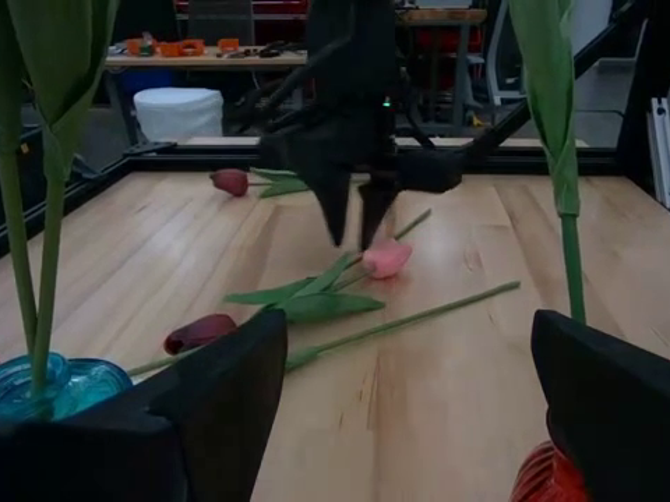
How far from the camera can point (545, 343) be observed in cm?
9.8

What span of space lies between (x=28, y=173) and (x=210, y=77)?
1.23 metres

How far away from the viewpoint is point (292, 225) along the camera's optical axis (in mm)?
525

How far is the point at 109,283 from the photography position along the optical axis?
0.44 meters

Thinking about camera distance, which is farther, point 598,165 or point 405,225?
point 598,165

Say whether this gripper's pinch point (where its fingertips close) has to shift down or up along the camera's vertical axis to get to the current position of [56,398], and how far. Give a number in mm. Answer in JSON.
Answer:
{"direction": "down", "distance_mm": 41}

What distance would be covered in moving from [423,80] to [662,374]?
3.10m

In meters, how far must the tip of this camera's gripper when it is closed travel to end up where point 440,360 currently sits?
0.22

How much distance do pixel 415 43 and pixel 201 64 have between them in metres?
1.26

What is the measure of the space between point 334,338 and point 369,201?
119 millimetres

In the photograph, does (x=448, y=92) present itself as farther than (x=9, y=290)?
Yes

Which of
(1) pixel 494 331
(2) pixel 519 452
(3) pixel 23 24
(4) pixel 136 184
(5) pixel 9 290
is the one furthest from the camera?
(4) pixel 136 184

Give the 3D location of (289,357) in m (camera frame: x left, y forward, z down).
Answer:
(0.032, 0.326, 0.076)

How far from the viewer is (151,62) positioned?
8.866ft

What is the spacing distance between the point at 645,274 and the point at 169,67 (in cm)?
285.2

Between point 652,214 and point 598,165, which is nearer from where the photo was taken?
point 652,214

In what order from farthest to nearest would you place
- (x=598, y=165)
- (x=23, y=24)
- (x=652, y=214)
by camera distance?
(x=598, y=165), (x=652, y=214), (x=23, y=24)

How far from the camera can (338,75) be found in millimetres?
295

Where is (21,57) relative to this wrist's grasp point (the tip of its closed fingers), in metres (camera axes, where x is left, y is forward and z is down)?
(0.103, 0.019, -0.071)

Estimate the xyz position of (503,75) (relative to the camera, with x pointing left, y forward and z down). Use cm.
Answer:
(-100.9, 262.7, -105.1)

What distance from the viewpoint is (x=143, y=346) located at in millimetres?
355

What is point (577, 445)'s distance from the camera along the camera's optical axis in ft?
0.28

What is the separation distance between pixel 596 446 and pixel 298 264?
1.246ft

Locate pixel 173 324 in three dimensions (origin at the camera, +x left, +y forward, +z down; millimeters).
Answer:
(129, 377, 59)

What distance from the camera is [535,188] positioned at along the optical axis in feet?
1.89

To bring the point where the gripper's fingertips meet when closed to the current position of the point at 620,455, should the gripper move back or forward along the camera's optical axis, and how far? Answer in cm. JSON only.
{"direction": "back", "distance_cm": 3.6}

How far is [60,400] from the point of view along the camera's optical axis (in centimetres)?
19.5
